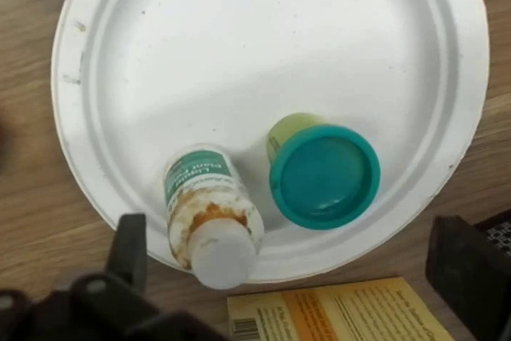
Before I pick it up, is the cap at [220, 244] wider than 1 centimetre? -> yes
How far is the green label at [205, 161] to the cap at [220, 244]? -> 6.6 centimetres
